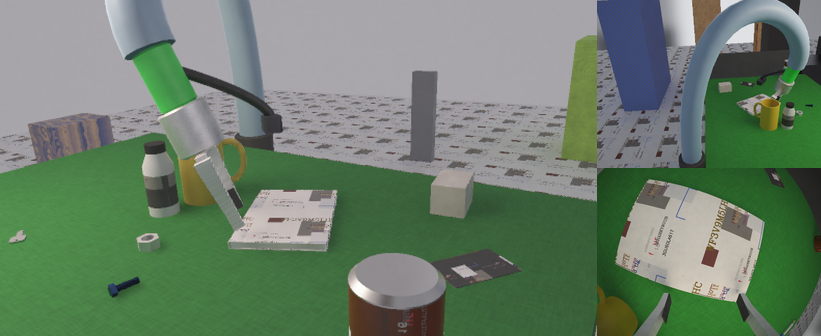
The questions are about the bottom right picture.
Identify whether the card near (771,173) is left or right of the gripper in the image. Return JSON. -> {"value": "right"}
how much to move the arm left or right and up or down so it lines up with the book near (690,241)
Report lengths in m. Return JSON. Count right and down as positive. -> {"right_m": -0.016, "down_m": -0.060}
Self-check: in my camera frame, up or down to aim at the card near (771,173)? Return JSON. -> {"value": "up"}
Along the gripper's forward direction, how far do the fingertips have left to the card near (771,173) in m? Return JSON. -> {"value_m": 0.121}
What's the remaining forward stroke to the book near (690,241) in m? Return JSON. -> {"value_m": 0.029}
